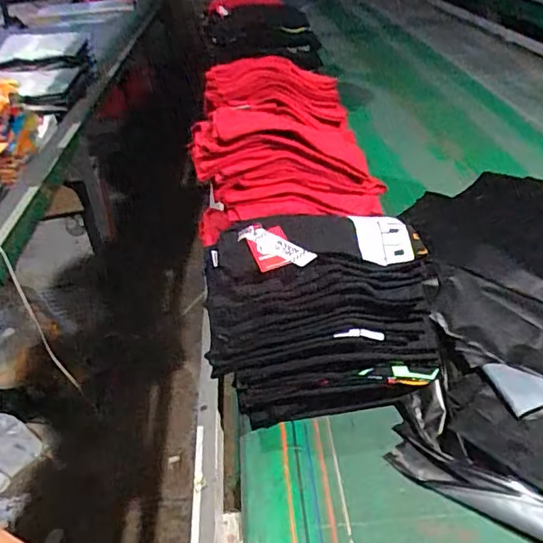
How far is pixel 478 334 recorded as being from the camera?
0.835 m

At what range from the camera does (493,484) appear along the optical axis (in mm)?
641

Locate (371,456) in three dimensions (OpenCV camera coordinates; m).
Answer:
(0.131, 0.242, 0.710)

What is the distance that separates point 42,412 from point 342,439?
1.646 m

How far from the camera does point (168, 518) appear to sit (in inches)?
64.96

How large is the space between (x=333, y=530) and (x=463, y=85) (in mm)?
2004

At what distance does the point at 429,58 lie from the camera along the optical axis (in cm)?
218.8

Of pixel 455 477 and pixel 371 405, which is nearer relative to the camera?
pixel 455 477

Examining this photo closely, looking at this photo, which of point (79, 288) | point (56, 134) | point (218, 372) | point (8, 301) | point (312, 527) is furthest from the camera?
point (79, 288)

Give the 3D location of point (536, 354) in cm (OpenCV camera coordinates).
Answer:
(39.4, 12.3, 80.9)

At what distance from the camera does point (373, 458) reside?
707mm

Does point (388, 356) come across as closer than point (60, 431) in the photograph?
Yes

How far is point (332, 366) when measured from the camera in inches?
28.97

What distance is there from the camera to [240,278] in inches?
27.66

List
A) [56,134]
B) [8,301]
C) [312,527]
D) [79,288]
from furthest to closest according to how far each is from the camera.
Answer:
[79,288]
[8,301]
[56,134]
[312,527]

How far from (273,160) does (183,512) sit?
1.217m

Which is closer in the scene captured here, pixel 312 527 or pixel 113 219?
pixel 312 527

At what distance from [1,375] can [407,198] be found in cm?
166.5

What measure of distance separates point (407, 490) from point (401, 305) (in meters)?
0.228

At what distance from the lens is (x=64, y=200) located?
2616mm

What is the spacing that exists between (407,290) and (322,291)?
116 millimetres

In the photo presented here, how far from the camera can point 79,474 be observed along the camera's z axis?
1871 mm

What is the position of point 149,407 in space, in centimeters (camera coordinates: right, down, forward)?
(-45.9, 51.0, 204.0)
